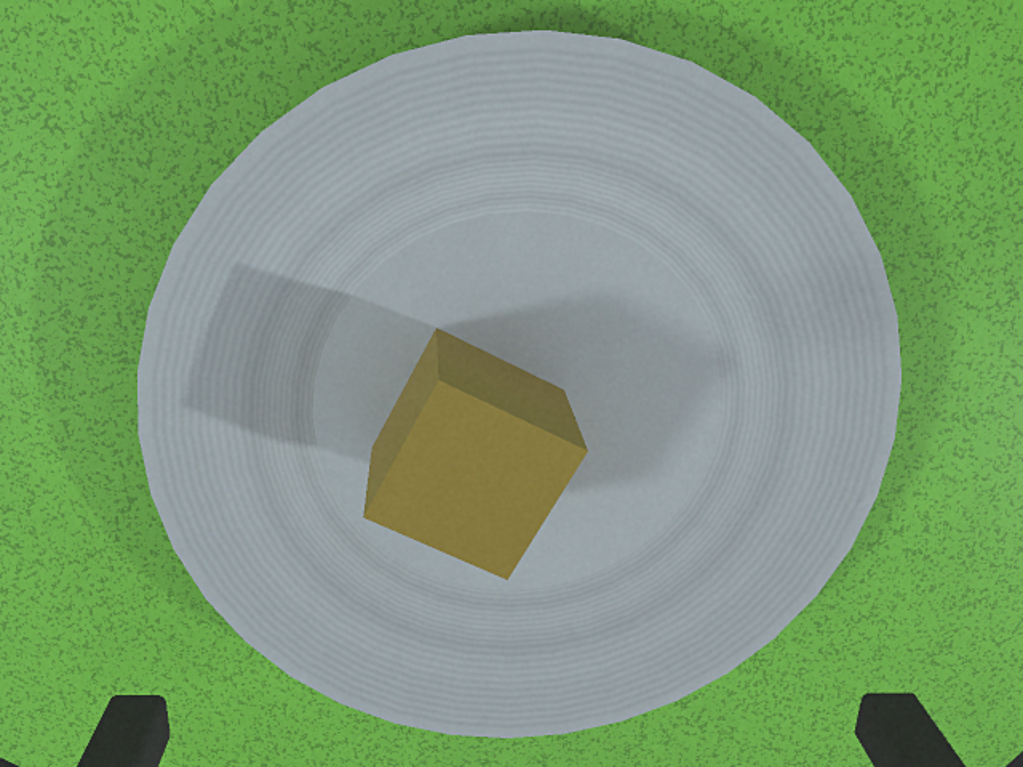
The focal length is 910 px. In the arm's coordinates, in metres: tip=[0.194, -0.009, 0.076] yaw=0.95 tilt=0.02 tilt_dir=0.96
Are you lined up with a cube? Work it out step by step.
Cube: at (472, 456)
Going straight down, the gripper lands at: (481, 466)
Offset right in the picture ≈ -0.002 m
Offset up in the picture ≈ 0.002 m
Picture right, in the arm's axes = (cos(yaw), sin(yaw)) = (cos(0.95), sin(0.95)) = (0.582, 0.813)
Picture up, in the arm's axes = (-sin(yaw), cos(yaw)) = (-0.813, 0.582)
Move = offset right × picture right + offset up × picture up = -0.002 × (0.582, 0.813) + 0.002 × (-0.813, 0.582) = (-0.003, 0.000) m
New position = tip + move = (0.194, -0.009) + (-0.003, 0.000) = (0.191, -0.009) m
Distance to move = √((-0.003)² + 0.000²) = 0.003 m
Lined up (within 0.02 m)? 0.003 < 0.02, so yes
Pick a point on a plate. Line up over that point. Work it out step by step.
Plate: at (573, 278)
Going straight down, the gripper lands at: (481, 466)
Offset right in the picture ≈ 0.023 m
Offset up in the picture ≈ 0.033 m
Picture right, in the arm's axes = (cos(yaw), sin(yaw)) = (cos(0.95), sin(0.95)) = (0.582, 0.813)
Picture up, in the arm's axes = (-sin(yaw), cos(yaw)) = (-0.813, 0.582)
Move = offset right × picture right + offset up × picture up = 0.023 × (0.582, 0.813) + 0.033 × (-0.813, 0.582) = (-0.013, 0.038) m
New position = tip + move = (0.194, -0.009) + (-0.013, 0.038) = (0.181, 0.029) m
Distance to move = √((-0.013)² + 0.038²) = 0.040 m
Already lined up (within 0.02 m)? 0.040 ≥ 0.02, so no
